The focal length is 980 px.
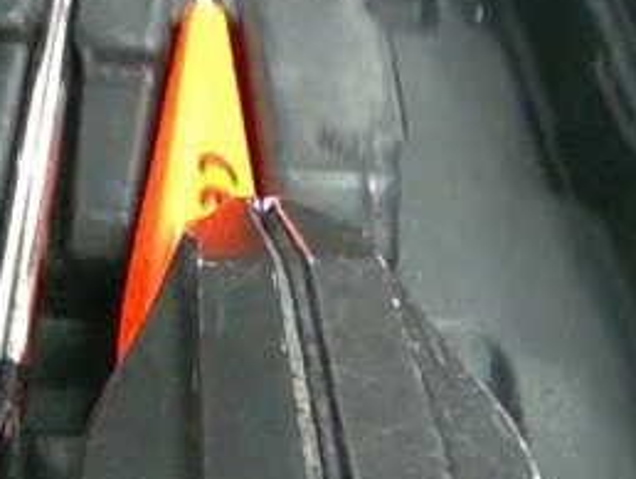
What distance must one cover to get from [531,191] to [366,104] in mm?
31

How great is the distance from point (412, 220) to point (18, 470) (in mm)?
63

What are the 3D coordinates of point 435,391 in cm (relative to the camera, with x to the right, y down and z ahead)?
(0.8, 1.0, 6.8)

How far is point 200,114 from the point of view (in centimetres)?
11.5

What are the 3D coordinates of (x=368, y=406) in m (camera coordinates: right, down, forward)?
(0.003, 0.011, 0.065)

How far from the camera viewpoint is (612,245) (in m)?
0.14

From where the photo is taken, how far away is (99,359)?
11.3 cm

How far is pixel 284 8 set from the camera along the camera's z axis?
5.13 inches

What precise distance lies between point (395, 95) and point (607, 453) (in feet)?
0.16

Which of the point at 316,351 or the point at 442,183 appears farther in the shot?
the point at 442,183

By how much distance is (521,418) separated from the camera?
121mm

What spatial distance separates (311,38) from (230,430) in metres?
0.08

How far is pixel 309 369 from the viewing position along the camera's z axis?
67mm

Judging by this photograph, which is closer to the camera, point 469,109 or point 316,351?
point 316,351

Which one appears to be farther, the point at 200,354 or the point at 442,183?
the point at 442,183

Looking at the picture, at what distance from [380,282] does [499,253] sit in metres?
0.06

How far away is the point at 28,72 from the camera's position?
0.12m

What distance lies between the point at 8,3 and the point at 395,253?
0.194ft

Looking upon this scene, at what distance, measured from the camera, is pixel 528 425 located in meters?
0.12

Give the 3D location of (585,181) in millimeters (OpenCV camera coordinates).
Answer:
(37, -8, 142)

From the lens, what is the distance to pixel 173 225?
0.344 feet
